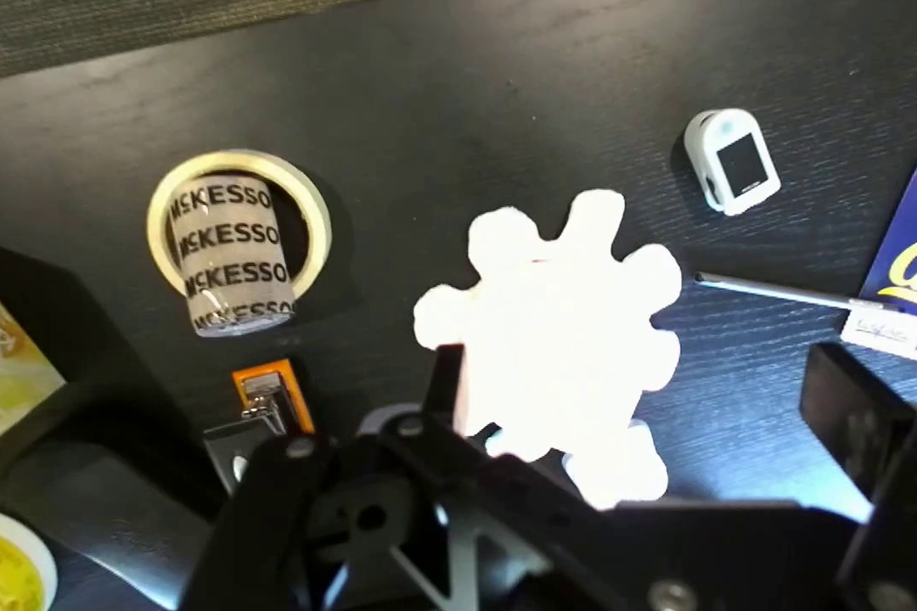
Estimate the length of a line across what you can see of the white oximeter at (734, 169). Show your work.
Real size ≈ 6.3 cm
Opposite edges: (710, 111), (750, 207)
Size in pixels = √((750 - 710)² + (207 - 111)²) = 104 px
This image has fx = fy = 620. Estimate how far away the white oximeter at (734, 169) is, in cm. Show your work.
Distance from the camera = focal length × real size / size in pixels = 620 × 6.3 / 104 = 37.6 cm
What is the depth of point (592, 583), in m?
0.072
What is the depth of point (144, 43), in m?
0.339
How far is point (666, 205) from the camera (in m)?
0.406
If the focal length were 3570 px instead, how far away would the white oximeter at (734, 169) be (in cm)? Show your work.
Distance from the camera = focal length × real size / size in pixels = 3570 × 6.3 / 104 = 216.3 cm
